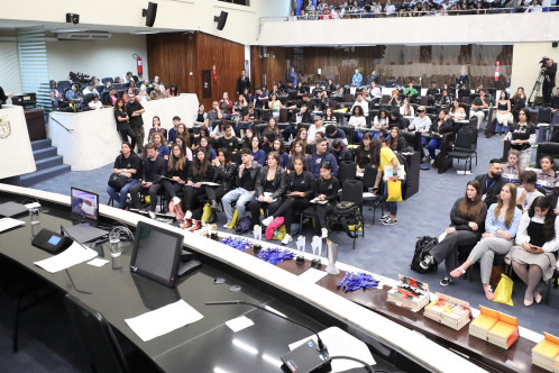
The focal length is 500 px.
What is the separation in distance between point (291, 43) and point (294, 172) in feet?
44.6

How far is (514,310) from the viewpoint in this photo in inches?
189

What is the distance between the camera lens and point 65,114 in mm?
11323

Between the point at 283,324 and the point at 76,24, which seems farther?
the point at 76,24

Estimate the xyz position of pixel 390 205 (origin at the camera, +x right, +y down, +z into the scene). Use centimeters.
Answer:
(171, 28, 756)

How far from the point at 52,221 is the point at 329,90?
15984 mm

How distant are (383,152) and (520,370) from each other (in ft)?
16.7

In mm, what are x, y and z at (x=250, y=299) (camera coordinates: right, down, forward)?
(-159, 656, 2937)

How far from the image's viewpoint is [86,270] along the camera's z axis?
11.3ft

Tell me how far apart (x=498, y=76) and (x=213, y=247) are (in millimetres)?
16739

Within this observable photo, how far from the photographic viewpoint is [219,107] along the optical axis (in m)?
15.3

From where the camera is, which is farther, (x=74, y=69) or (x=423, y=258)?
(x=74, y=69)

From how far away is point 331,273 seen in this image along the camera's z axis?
4029mm

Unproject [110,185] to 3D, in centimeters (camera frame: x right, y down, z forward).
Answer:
(-260, -1, 801)

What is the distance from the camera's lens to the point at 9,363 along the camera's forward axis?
364 centimetres

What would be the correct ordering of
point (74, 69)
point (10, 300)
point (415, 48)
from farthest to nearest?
point (415, 48) → point (74, 69) → point (10, 300)

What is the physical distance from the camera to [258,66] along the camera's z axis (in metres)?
20.7

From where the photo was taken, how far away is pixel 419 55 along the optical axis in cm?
1982

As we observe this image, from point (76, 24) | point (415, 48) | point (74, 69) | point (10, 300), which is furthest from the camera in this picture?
point (415, 48)

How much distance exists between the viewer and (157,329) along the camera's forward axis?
2.64 m

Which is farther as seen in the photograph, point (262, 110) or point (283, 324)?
point (262, 110)

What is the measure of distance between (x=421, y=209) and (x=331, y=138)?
2.37 m

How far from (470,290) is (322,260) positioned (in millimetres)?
2070
